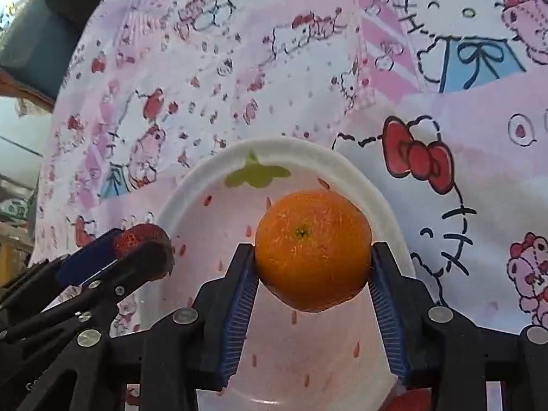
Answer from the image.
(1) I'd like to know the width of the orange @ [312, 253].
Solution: 3.9 centimeters.
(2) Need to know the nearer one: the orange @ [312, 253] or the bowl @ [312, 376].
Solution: The orange.
